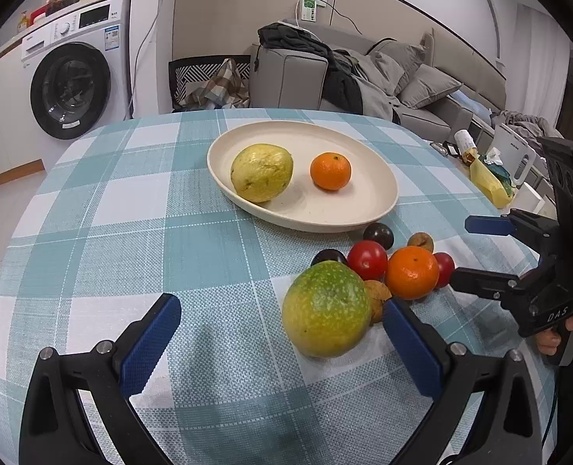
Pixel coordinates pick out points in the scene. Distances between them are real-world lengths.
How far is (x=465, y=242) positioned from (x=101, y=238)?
1.217 ft

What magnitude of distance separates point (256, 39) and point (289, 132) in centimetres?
137.6

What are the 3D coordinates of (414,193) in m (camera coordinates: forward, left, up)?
(0.274, -0.164, 0.048)

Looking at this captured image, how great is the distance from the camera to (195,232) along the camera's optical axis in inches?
7.15

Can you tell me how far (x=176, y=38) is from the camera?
3.212ft

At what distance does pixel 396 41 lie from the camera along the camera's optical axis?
3.401 ft

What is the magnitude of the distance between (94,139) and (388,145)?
499 mm

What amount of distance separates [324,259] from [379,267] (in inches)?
1.53

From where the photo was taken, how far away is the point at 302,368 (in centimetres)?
12.4

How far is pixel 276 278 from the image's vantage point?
0.540 feet

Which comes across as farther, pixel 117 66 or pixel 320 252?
pixel 117 66

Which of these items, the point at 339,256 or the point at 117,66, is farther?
the point at 117,66

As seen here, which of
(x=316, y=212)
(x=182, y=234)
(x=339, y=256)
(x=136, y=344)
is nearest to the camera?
(x=136, y=344)

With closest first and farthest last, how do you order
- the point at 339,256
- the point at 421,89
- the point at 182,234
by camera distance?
the point at 339,256, the point at 182,234, the point at 421,89

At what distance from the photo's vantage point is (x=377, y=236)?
0.182m

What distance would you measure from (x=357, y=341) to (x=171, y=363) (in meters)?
0.103

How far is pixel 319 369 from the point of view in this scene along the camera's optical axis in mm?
124

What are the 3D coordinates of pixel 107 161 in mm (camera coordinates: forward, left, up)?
(234, 226, 89)

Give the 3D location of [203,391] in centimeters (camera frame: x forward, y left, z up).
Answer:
(10.5, 4.5, -8.7)

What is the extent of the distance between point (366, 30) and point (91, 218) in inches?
74.85

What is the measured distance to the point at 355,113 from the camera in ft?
3.036

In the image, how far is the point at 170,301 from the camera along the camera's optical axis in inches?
3.86
